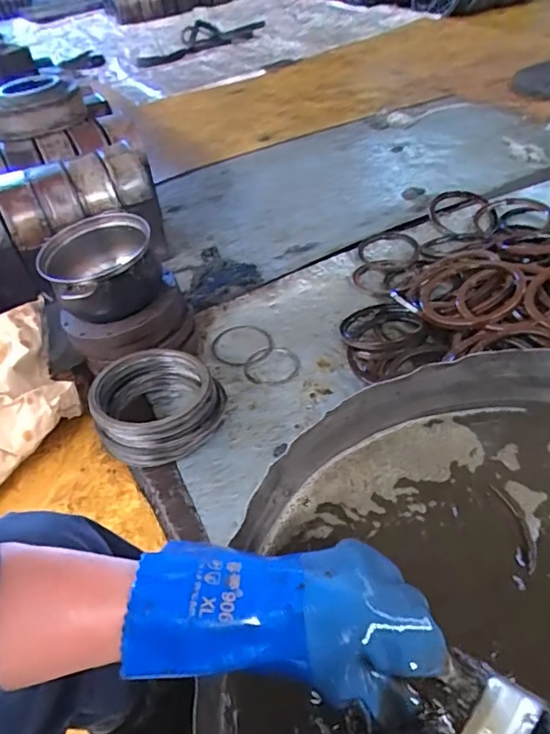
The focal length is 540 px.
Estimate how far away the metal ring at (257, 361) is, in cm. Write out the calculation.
Endpoints: (243, 372), (300, 361)
Actual size ~ 11.9 cm
Size in pixels = sqrt((300 - 243)**2 + (372 - 361)**2) = 58 px
Depth = focal length * actual size / size in pixels = 540 * 11.9 / 58 = 110.8 cm
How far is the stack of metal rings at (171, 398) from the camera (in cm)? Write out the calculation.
Endpoints: (88, 403), (226, 403)
Actual size ~ 25.0 cm
Size in pixels = 226 - 88 = 138 px
Depth = focal length * actual size / size in pixels = 540 * 25.0 / 138 = 97.8 cm
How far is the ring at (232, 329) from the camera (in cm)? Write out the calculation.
Endpoints: (210, 345), (274, 345)
Actual size ~ 13.5 cm
Size in pixels = 274 - 210 = 64 px
Depth = focal length * actual size / size in pixels = 540 * 13.5 / 64 = 113.9 cm
